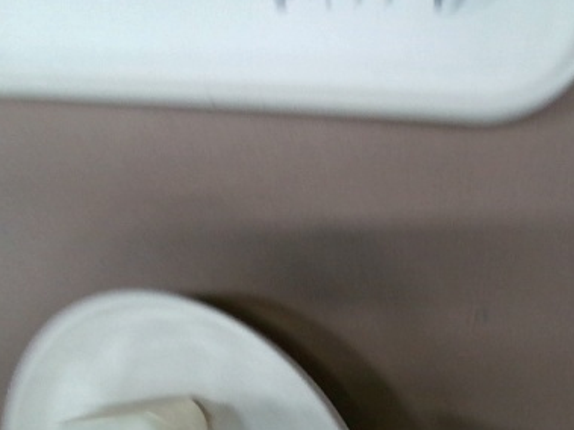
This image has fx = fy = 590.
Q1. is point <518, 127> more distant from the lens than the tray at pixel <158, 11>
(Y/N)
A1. N.

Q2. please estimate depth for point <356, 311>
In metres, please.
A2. 0.217m.

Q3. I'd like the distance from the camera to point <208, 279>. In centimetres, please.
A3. 25.0cm.

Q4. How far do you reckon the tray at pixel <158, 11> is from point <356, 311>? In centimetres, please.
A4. 14.4cm.

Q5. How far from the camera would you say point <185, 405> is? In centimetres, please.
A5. 23.5cm.

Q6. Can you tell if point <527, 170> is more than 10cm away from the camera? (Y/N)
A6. Y.

